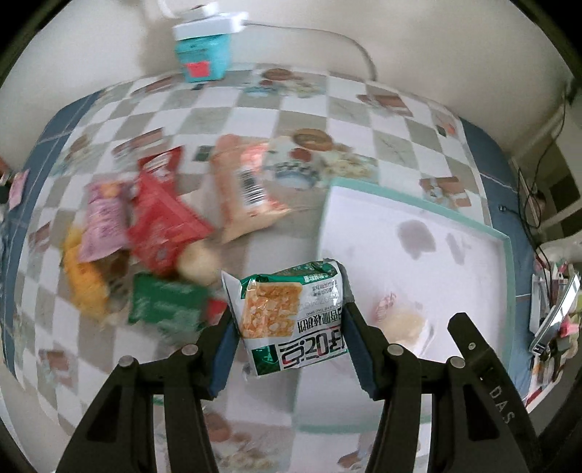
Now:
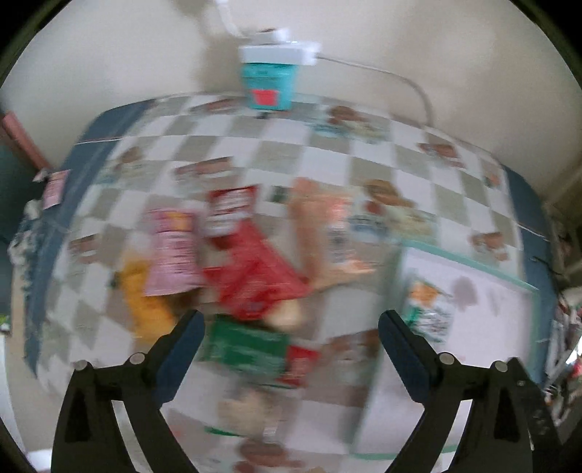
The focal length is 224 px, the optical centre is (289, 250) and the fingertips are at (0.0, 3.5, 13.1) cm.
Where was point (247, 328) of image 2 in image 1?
[165, 282]
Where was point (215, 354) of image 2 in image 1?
[138, 313]
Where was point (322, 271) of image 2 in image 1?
[236, 215]
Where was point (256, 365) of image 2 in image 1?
[175, 322]
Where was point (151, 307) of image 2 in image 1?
[82, 273]
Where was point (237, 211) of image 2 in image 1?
[157, 171]
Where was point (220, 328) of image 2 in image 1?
[141, 284]
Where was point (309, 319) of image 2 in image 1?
[229, 269]
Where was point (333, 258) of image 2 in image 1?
[245, 201]
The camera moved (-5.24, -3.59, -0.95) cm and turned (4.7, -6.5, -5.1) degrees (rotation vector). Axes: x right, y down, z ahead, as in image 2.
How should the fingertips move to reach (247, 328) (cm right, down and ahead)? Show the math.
In image 1: (165, 282)
Lens distortion: too large to triangulate
Depth by eye: about 18.5 cm
Right of the camera: about -3.7 cm
Down from the camera: about 6.8 cm
Offset = (right, down, depth) - fingertips = (-3.7, 6.8, 18.5) - (0.0, 3.5, 13.1) = (-3.7, 3.3, 5.4) cm
Between the fingers? no
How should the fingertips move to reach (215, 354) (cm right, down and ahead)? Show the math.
In image 1: (138, 313)
Lens distortion: too large to triangulate
Depth by eye: about 17.7 cm
Right of the camera: about -6.7 cm
Down from the camera: about 9.3 cm
Offset = (right, down, depth) - fingertips = (-6.7, 9.3, 17.7) - (0.0, 3.5, 13.1) = (-6.7, 5.8, 4.6) cm
Between the fingers? no
